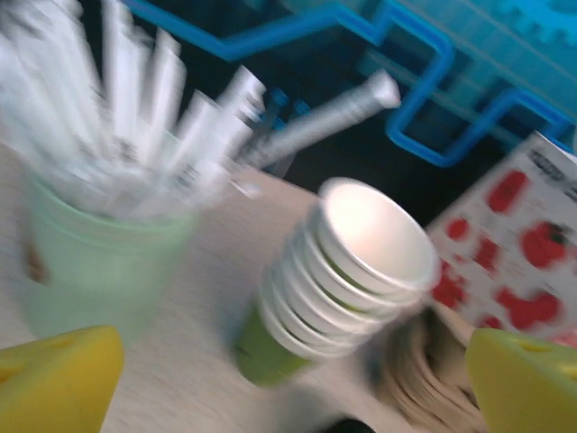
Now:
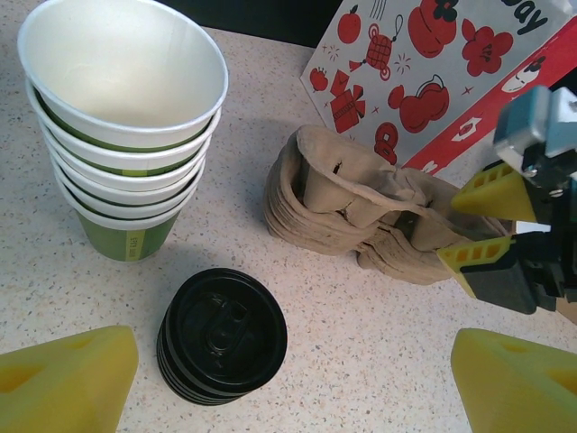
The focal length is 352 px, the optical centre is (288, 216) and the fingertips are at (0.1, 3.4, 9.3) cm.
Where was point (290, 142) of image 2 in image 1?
[424, 314]
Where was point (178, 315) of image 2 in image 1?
out of view
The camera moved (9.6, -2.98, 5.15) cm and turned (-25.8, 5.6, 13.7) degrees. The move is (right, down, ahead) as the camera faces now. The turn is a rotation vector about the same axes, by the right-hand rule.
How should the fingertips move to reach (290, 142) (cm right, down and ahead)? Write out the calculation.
Match in image 1: (424, 314)
Lens distortion: small
Without the rotation = (424, 314) rotated by (25.8, -5.6, -13.7) degrees = (385, 123)
Disparity in x = 385 - 290 = 95 px
Pixels from centre = 385 - 288 = 97 px
Depth = (focal length · move right - pixels from centre · move ahead) / disparity = (352 · 9.6 - 97 · 5.15) / 95 = (3379.2 - 499.55) / 95 = 2879.65 / 95 = 30.3 cm
Right of the camera = (x - centre x) · depth / focal length = (290 - 288) · 30.3 / 352 = 0.2 cm
Down from the camera = (y - centre y) · depth / focal length = (142 - 216) · 30.3 / 352 = -6.4 cm
From the fingertips = (right, down, depth) - fingertips = (0.2, -6.4, 30.3) - (0.1, 3.4, 9.3) = (0.1, -9.8, 21.0) cm
Between the fingers? no
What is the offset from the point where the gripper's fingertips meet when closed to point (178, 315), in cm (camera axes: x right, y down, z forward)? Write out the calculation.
Match in image 1: out of view, so can't triangulate
Depth by eye ≈ 25.1 cm
Right of the camera = (x - centre x) · depth / focal length = (178 - 288) · 25.1 / 352 = -7.8 cm
Down from the camera = (y - centre y) · depth / focal length = (315 - 216) · 25.1 / 352 = 7.1 cm
From the fingertips = (right, down, depth) - fingertips = (-7.8, 7.1, 25.1) - (0.1, 3.4, 9.3) = (-7.9, 3.7, 15.8) cm
Between the fingers? no
